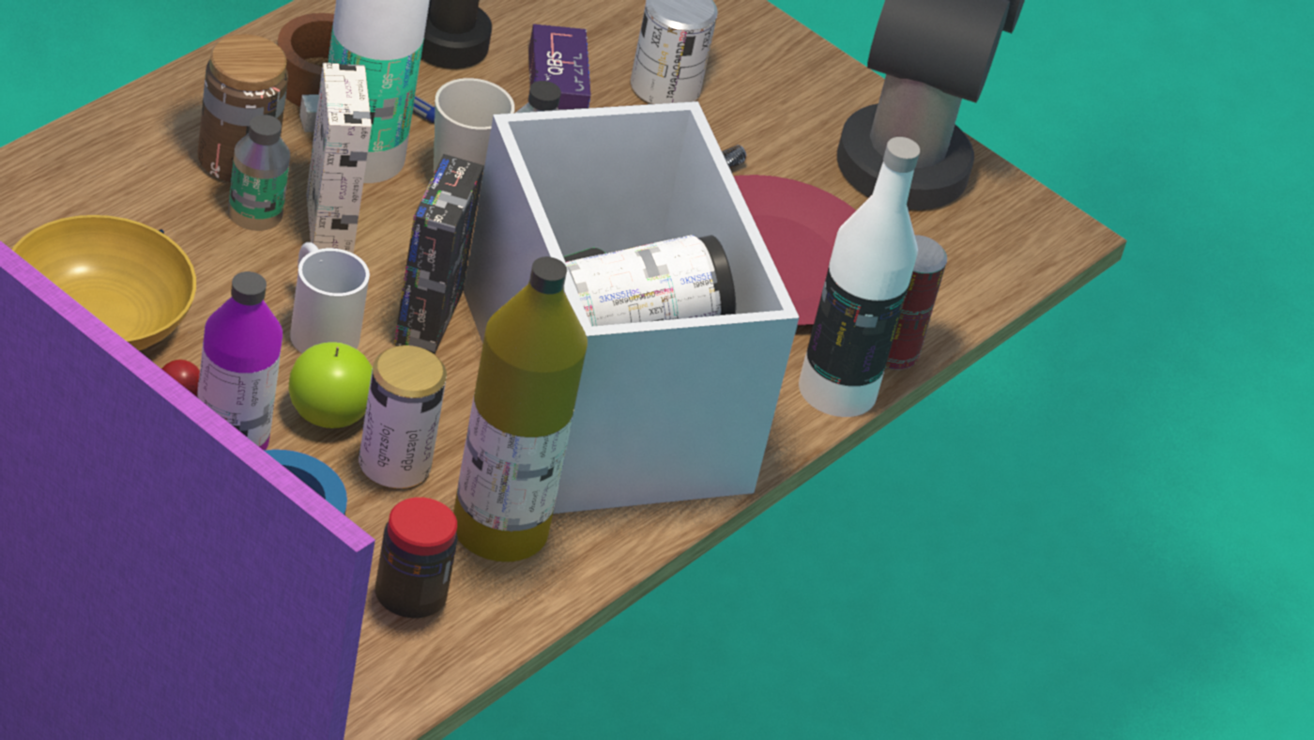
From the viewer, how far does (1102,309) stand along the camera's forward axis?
15.904 ft

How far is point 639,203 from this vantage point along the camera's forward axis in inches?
132.67

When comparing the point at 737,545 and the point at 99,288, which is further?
the point at 737,545

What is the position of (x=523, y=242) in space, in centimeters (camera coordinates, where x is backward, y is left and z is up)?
(-319.5, 12.1, 11.5)

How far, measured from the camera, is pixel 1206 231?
16.440 feet

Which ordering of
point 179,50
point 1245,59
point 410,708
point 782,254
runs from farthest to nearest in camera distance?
1. point 1245,59
2. point 179,50
3. point 782,254
4. point 410,708

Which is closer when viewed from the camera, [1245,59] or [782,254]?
[782,254]

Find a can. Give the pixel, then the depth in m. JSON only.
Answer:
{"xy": [673, 50], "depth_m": 3.602}

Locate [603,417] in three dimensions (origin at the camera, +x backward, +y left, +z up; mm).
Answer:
(-3129, 47, -42)

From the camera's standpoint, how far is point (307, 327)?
327.4cm

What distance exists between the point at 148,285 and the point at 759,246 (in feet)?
1.922

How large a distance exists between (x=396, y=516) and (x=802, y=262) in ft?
2.117

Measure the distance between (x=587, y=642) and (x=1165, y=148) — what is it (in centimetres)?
138.1

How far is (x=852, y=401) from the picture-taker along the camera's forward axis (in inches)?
131.67

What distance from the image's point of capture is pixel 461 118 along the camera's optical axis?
3480 millimetres

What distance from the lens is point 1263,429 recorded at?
472.0 centimetres

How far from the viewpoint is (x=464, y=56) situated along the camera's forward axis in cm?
363.5

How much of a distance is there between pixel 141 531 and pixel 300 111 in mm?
776
